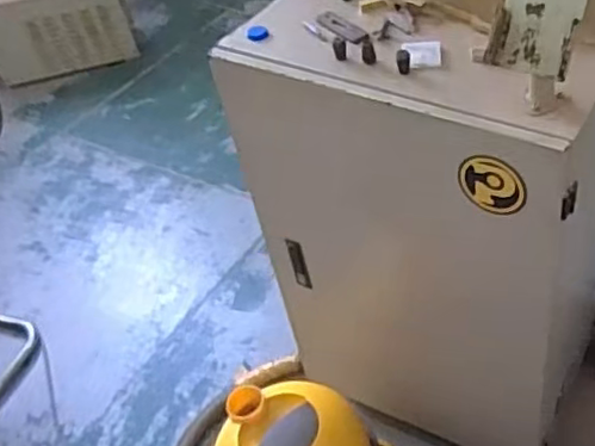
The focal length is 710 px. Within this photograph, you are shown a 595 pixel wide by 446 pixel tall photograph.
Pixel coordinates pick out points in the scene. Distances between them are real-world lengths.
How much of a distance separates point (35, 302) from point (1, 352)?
207mm

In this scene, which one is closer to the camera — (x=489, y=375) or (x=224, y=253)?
(x=489, y=375)

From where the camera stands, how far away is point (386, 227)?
125.5 cm

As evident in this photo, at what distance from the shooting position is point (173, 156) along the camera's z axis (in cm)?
245.4

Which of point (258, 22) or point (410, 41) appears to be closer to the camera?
point (410, 41)

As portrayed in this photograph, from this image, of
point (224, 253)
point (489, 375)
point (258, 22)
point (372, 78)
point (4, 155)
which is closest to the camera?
point (372, 78)

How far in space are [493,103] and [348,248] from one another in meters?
0.486

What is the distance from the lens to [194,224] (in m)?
2.198

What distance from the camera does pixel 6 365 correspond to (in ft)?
6.451

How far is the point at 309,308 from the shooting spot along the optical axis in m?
1.398

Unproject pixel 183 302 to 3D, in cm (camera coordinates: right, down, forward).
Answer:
(-28.4, 20.6, 201.1)

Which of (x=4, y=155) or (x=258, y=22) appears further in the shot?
(x=4, y=155)

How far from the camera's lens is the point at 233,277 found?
2.027 meters

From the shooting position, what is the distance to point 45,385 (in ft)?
6.297

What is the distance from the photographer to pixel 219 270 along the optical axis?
2.058 m

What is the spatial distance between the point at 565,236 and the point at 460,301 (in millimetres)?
427

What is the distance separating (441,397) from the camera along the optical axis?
1433mm

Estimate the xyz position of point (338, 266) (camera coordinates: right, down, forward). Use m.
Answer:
(0.079, 0.079, 1.325)

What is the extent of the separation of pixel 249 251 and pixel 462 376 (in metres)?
0.850

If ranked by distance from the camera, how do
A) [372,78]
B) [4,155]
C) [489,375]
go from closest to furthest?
1. [372,78]
2. [489,375]
3. [4,155]

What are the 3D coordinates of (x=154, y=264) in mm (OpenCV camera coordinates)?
(-377, 111, 2131)

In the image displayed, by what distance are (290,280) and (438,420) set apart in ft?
1.411

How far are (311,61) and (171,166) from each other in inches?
57.32
